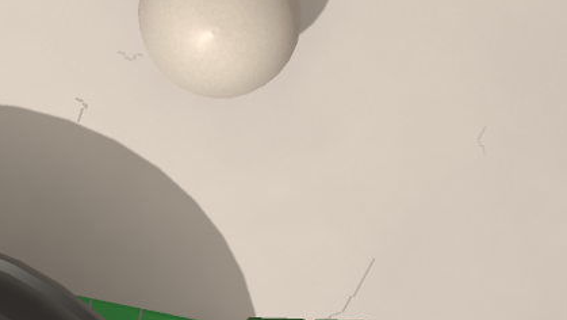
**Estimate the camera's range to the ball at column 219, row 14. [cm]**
14.6cm

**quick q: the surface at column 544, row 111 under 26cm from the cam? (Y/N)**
Y

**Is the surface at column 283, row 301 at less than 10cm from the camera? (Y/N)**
N

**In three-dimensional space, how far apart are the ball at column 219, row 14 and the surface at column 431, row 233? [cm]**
10.4cm

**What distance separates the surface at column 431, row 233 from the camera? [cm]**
21.1cm

